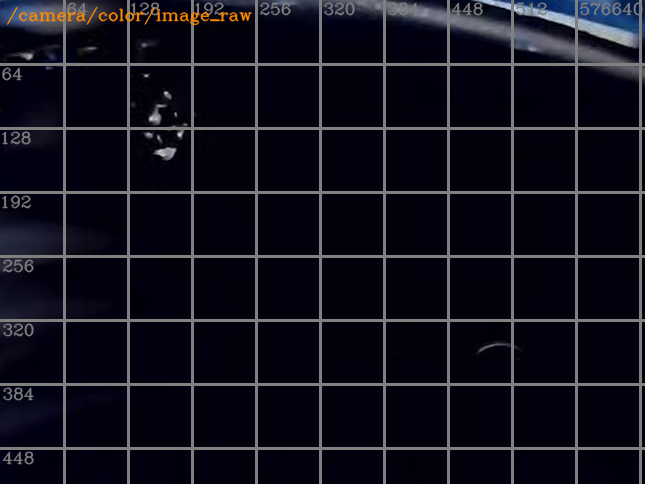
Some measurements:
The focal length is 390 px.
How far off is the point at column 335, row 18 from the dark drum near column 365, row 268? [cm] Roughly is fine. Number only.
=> 5
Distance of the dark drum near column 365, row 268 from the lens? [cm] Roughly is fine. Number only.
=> 9
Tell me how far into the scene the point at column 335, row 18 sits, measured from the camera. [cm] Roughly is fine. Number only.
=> 5
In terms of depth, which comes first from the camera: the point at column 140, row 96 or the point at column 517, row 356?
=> point at column 140, row 96
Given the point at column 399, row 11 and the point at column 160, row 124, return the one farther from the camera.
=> point at column 160, row 124
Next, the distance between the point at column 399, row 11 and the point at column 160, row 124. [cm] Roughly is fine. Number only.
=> 4
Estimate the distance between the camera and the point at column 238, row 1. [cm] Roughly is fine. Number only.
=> 4
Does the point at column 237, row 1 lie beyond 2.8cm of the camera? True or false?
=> true
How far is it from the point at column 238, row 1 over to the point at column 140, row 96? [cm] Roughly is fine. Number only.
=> 3
